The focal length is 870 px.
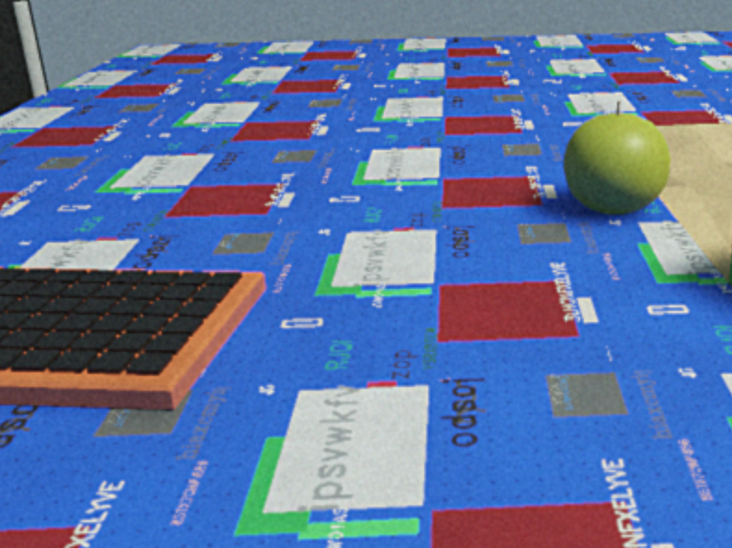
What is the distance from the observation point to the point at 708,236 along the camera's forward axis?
0.565 m

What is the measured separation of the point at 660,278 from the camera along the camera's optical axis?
0.512 m

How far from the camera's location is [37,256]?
62.1cm

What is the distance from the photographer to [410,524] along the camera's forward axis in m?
0.336

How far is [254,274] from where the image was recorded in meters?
0.530

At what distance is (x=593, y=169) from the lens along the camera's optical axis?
58.0cm

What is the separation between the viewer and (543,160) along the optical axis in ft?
2.447

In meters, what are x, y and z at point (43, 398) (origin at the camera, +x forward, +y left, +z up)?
(0.438, 0.148, -0.058)

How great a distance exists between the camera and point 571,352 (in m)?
0.441

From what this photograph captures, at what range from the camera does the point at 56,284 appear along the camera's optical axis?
0.532 m
